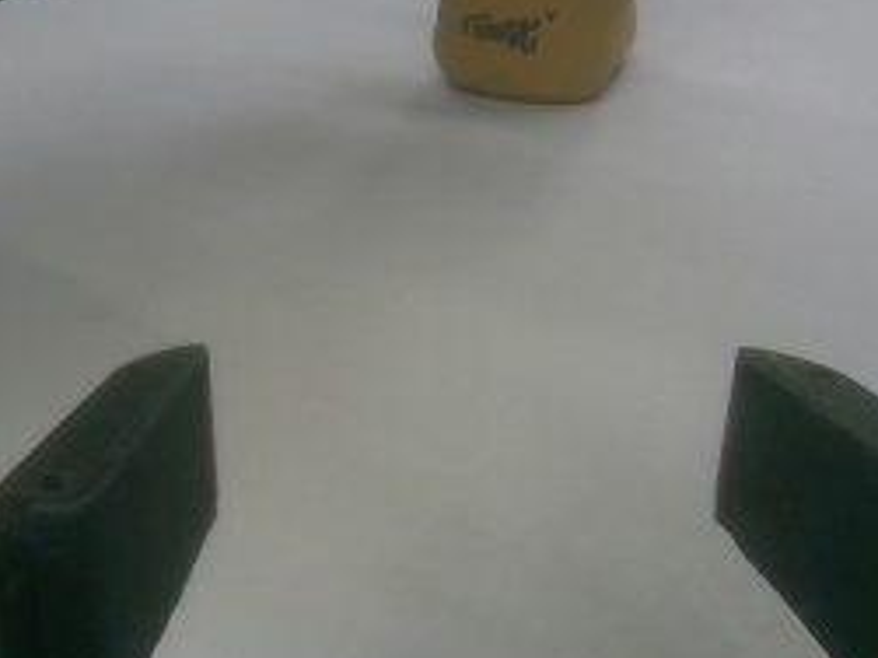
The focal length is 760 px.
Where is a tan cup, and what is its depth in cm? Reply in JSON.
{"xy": [536, 22], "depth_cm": 28.8}
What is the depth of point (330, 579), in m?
0.174
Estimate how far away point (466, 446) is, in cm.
19.6
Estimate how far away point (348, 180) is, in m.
0.294
